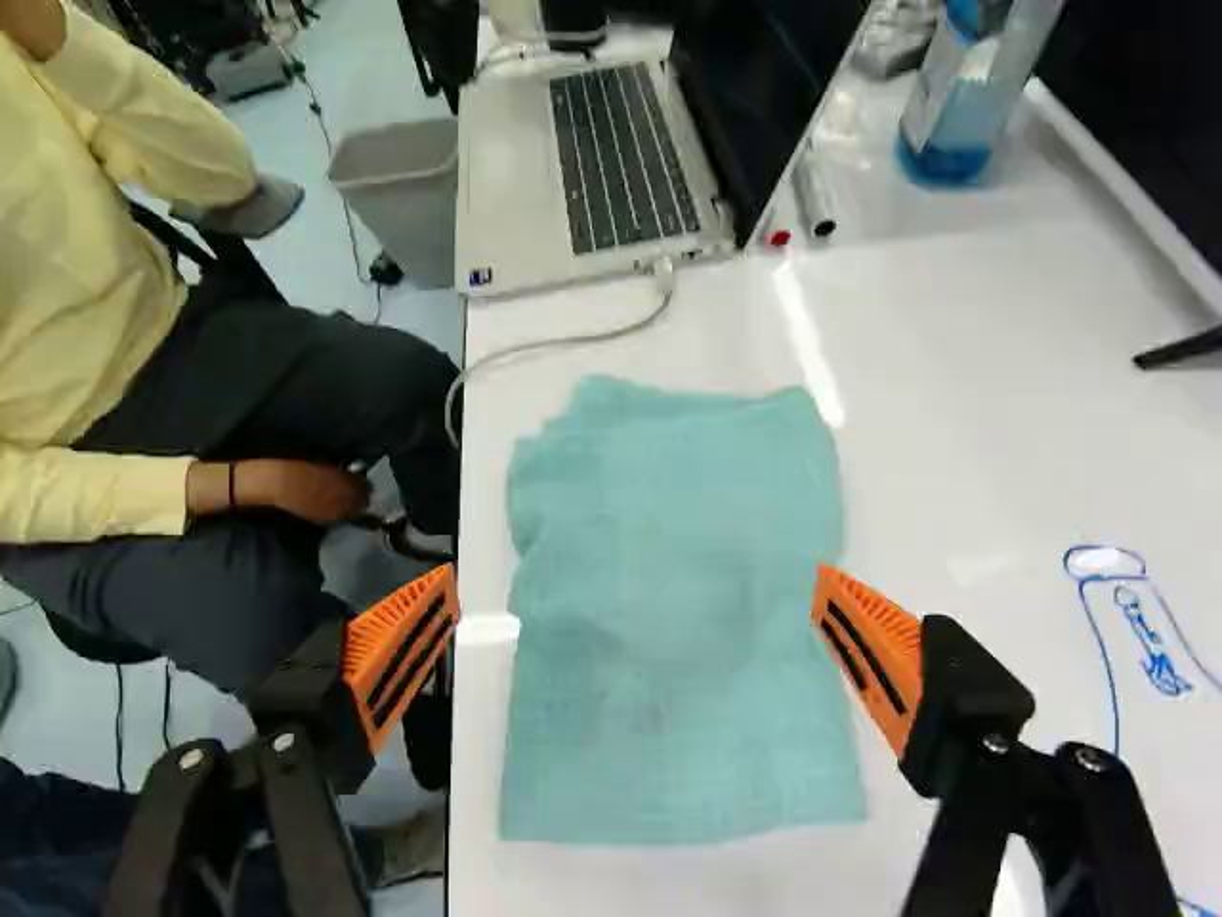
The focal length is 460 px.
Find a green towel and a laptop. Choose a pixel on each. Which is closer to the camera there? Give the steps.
Green towel: at (680, 711), depth ~ 21.1 cm
Laptop: at (600, 170), depth ~ 40.1 cm
Comparison: 21.1 < 40.1
Closer to the camera: green towel
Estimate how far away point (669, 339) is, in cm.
32.8
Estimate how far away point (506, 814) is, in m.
0.205
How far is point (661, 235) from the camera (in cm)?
35.9
